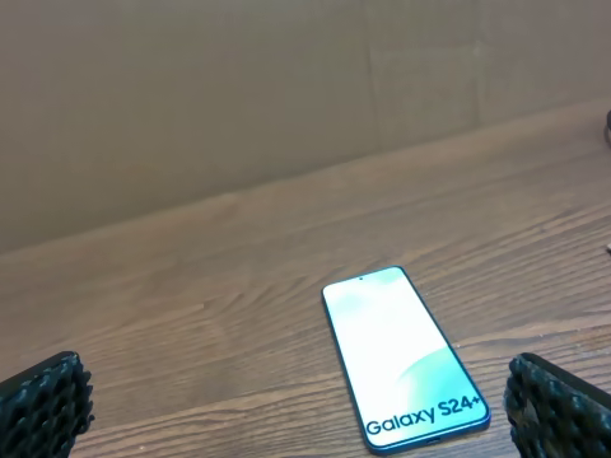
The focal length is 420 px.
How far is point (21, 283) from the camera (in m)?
0.54
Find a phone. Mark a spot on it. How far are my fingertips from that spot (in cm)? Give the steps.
Where the fingertips would meet: pixel (282, 376), depth ≈ 9.5 cm
Phone: pixel (419, 401), depth ≈ 25.4 cm
Ahead = object depth - fingertip depth = 25.4 - 9.5 = 15.9 cm
Right of the fingertips ≈ 8.3 cm
Down from the fingertips ≈ 7.2 cm
Straight-line distance = sqrt(ahead^2 + right^2 + down^2) = sqrt(15.9^2 + 8.3^2 + 7.2^2) = 19.3 cm
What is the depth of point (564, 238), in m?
0.36
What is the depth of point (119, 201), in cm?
65.4
